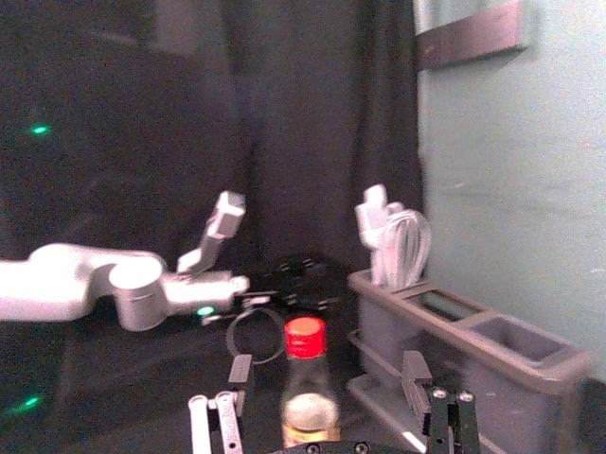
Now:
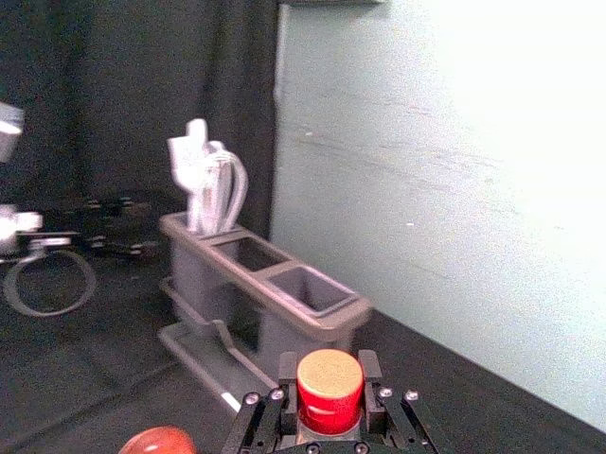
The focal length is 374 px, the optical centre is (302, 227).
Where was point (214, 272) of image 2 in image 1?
[407, 325]
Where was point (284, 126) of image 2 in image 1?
[432, 180]
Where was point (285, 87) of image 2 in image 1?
[429, 145]
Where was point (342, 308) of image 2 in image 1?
[561, 359]
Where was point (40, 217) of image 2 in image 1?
[247, 279]
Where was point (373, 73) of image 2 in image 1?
[527, 115]
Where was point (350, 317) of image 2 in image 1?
[574, 368]
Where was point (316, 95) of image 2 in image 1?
[464, 146]
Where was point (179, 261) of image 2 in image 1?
[367, 315]
